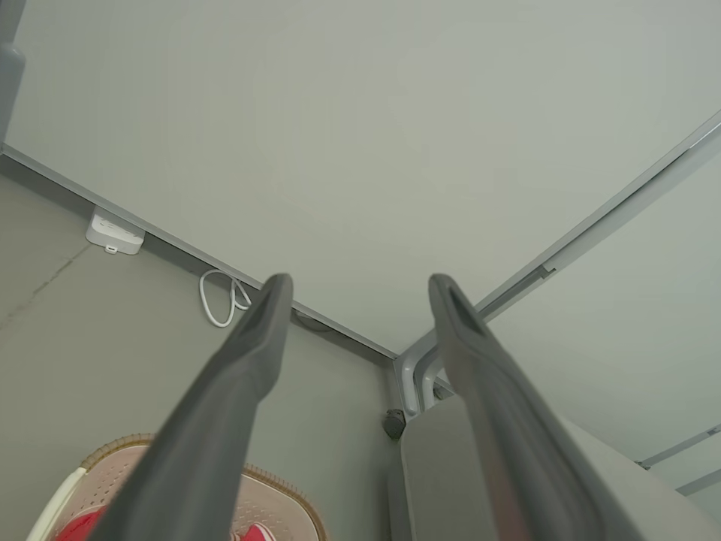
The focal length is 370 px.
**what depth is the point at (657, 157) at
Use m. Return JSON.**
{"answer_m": 0.665}

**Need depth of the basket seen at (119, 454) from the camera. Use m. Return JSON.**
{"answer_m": 0.385}

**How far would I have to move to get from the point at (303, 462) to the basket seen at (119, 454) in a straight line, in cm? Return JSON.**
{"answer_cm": 36.4}

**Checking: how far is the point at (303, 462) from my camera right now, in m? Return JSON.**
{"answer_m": 0.676}

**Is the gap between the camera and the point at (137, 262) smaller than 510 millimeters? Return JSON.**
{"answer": false}

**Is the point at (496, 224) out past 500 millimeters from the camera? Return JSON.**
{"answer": true}

